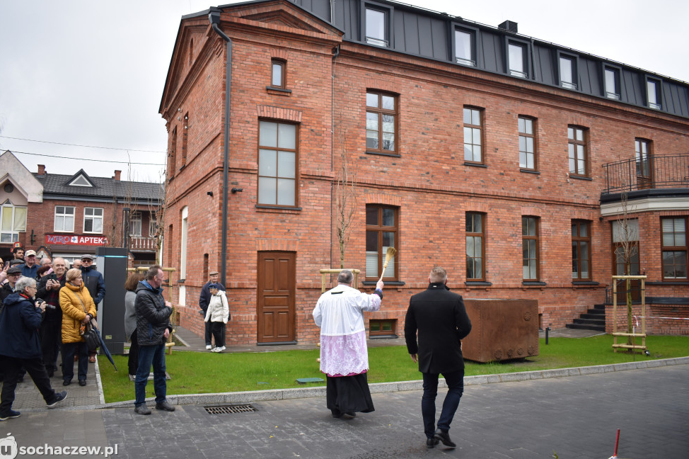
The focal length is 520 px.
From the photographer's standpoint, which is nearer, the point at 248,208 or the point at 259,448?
the point at 259,448

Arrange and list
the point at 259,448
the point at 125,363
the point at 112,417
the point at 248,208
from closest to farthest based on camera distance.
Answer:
1. the point at 259,448
2. the point at 112,417
3. the point at 125,363
4. the point at 248,208

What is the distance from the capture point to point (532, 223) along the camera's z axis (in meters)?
18.8

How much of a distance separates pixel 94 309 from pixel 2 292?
4.73 feet

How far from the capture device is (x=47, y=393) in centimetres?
658

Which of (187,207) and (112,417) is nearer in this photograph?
(112,417)

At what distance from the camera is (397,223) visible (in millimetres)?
16006

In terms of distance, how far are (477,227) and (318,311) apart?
37.7ft

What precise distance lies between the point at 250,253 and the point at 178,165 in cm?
781

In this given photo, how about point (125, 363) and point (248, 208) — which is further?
point (248, 208)

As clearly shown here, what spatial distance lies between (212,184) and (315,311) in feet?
27.0

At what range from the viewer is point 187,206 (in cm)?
1804

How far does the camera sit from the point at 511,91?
18396 mm

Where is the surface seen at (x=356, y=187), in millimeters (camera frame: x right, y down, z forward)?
(362, -1236, 15277)

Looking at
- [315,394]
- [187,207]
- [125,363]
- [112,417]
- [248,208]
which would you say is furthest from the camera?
[187,207]

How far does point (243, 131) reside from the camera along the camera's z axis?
542 inches

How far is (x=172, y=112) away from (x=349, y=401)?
1750 cm

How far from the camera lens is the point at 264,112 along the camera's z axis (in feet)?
46.0

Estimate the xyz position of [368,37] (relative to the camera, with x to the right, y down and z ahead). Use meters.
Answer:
(0.77, -6.04, 16.41)

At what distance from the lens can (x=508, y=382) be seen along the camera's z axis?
9.69 metres

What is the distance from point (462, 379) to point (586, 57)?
1906cm

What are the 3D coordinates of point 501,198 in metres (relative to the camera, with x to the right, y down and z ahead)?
(5.38, -1.05, 17.85)

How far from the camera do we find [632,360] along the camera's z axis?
470 inches
